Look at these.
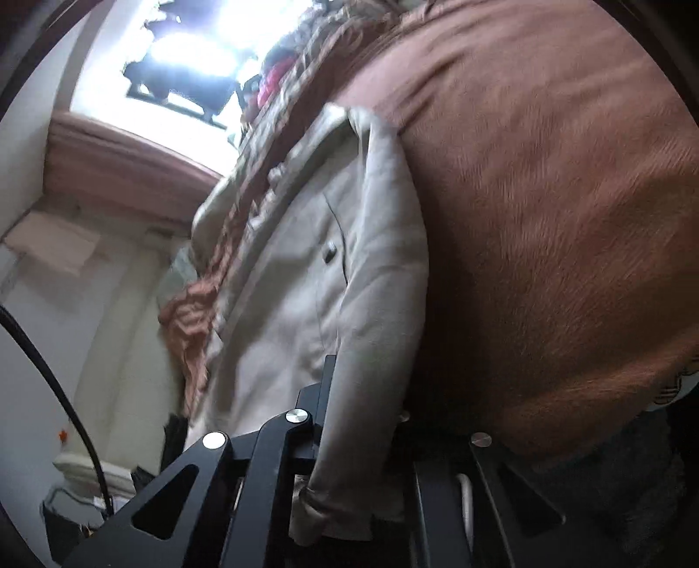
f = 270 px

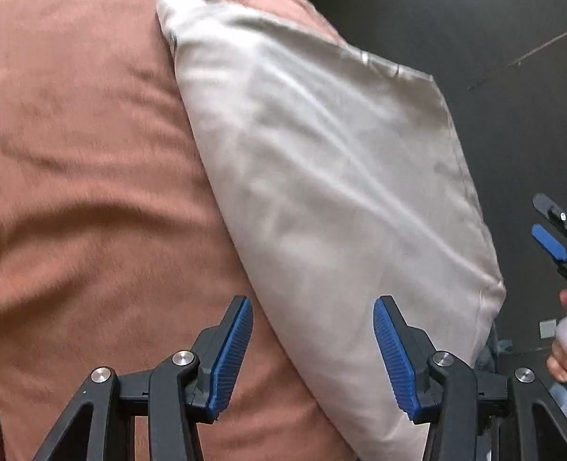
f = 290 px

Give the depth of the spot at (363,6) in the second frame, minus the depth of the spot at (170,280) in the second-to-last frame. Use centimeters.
-36.4 cm.
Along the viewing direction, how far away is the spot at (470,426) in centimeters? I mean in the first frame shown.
8.2 cm.
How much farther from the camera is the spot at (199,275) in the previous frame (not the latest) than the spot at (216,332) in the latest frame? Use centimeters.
111.1 cm.
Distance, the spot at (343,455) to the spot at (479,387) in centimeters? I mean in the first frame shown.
5.3 cm.
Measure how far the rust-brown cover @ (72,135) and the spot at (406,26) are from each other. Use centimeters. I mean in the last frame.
118.6 cm.
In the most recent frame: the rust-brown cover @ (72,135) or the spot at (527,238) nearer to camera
The rust-brown cover @ (72,135).
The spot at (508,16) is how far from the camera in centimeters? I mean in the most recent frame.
55.4 cm.
